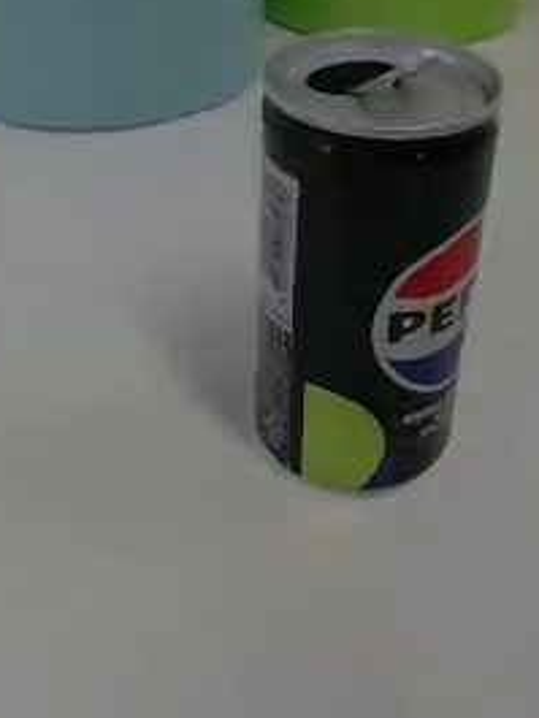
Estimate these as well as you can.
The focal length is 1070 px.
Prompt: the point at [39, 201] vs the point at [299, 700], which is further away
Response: My answer is the point at [39, 201].

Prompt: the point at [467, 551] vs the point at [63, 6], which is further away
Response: My answer is the point at [63, 6].

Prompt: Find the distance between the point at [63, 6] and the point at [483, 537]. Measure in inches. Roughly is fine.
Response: Best guess: 10 inches.

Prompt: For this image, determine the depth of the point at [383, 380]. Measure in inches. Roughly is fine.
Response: The point at [383, 380] sits about 10 inches away.

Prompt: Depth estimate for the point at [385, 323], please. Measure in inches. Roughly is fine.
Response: 9 inches.

